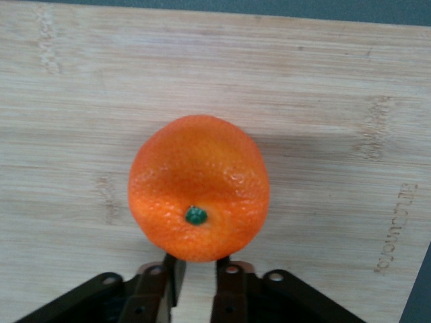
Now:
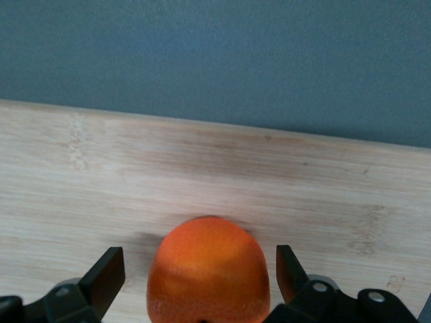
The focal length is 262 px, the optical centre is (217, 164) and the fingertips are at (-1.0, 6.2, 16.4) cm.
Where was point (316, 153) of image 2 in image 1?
[311, 34]
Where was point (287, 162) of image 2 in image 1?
[280, 47]
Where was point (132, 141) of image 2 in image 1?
[109, 33]
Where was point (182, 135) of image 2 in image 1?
[164, 22]
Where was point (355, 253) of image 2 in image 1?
[362, 158]
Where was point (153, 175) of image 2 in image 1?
[135, 74]
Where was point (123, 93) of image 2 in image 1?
out of view
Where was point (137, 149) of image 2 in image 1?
[115, 43]
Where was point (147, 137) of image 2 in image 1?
[125, 27]
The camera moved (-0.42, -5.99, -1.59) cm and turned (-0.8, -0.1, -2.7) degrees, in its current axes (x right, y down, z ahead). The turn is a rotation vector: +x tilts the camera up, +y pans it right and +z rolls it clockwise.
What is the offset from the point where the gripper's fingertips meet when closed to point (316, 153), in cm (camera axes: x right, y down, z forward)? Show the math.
Same point in image 1: (311, 34)
Lens distortion: small
Without the rotation = (311, 34) rotated by (0.8, 0.1, 2.7) degrees = (318, 34)
Parallax in y = 34 − 153 = -119 px
Pixels from centre = 34 − 164 = -130 px
Depth = (focal length × move down − pixels from centre × move ahead) ÷ parallax = (262 × (-5.99) − (-130) × (-1.59)) ÷ (-119) = (-1569.38 − 206.7) ÷ (-119) = -1776.08 ÷ (-119) = 14.9 cm
Right of the camera = (x − centre x) × depth ÷ focal length = (316 − 217) × 14.9 ÷ 262 = 5.6 cm
Down from the camera = (y − centre y) × depth ÷ focal length = (153 − 164) × 14.9 ÷ 262 = -0.6 cm
From the fingertips = (right, down, depth) − fingertips = (5.6, -0.6, 14.9) − (-1.0, 6.2, 16.4) = (6.6, -6.8, -1.5) cm
Between the fingers? no
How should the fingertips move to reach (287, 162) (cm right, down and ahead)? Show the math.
Same point in image 1: (280, 47)
Lens distortion: small
Without the rotation = (280, 47) rotated by (0.8, 0.1, 2.7) degrees = (286, 46)
Parallax in y = 46 − 162 = -116 px
Pixels from centre = 46 − 164 = -118 px
Depth = (focal length × move down − pixels from centre × move ahead) ÷ parallax = (262 × (-5.99) − (-118) × (-1.59)) ÷ (-116) = (-1569.38 − 187.62) ÷ (-116) = -1757 ÷ (-116) = 15.1 cm
Right of the camera = (x − centre x) × depth ÷ focal length = (287 − 217) × 15.1 ÷ 262 = 4.0 cm
Down from the camera = (y − centre y) × depth ÷ focal length = (162 − 164) × 15.1 ÷ 262 = -0.1 cm
From the fingertips = (right, down, depth) − fingertips = (4.0, -0.1, 15.1) − (-1.0, 6.2, 16.4) = (5.0, -6.3, -1.3) cm
Between the fingers? no
